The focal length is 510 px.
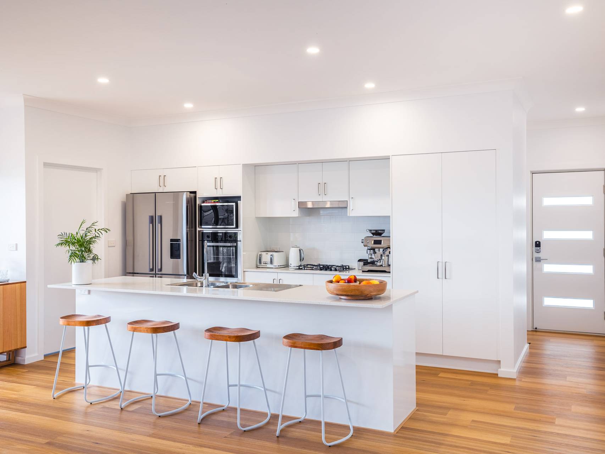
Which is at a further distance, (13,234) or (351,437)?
(13,234)

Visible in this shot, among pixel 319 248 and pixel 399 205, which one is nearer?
pixel 399 205

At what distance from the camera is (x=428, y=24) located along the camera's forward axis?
332 cm

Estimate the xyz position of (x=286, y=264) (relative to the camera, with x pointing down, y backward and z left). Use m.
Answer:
(0.45, -6.05, 0.19)

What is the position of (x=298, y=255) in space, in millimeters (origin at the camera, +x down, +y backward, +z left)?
(325, -5867, 43)

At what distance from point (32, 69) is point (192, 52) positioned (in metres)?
1.46

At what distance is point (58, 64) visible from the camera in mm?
4121

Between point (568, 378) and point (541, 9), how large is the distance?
124 inches

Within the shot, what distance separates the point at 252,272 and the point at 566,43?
3663 mm

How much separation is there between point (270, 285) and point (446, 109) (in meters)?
2.36

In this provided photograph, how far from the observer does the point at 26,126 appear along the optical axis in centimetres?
507

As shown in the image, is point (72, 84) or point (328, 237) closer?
point (72, 84)

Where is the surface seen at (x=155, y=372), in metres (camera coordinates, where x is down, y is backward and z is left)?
(1.08, -3.79, 1.09)

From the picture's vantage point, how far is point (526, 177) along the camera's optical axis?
5.94 m

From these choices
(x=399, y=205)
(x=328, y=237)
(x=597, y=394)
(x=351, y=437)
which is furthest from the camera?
(x=328, y=237)

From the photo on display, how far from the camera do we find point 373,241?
5.37 m

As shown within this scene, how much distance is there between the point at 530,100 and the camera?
5254 millimetres

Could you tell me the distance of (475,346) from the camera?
15.4ft

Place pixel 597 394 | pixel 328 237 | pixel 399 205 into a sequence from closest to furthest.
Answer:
pixel 597 394 → pixel 399 205 → pixel 328 237

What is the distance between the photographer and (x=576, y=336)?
20.6 ft

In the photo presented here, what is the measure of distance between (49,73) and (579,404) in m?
5.04

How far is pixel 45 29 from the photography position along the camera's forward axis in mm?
3393

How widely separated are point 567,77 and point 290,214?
3.02 meters
